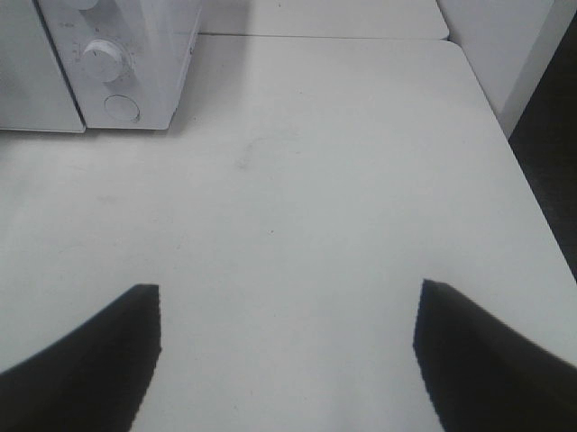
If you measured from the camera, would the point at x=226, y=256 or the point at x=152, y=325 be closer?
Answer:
point at x=152, y=325
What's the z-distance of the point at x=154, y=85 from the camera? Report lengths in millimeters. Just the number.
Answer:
475
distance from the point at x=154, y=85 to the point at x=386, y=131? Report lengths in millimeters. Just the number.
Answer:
276
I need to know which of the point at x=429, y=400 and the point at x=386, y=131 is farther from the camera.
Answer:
point at x=386, y=131
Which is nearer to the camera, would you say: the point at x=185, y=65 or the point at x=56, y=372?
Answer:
point at x=56, y=372
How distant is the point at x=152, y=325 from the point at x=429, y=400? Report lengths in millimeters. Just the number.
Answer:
299
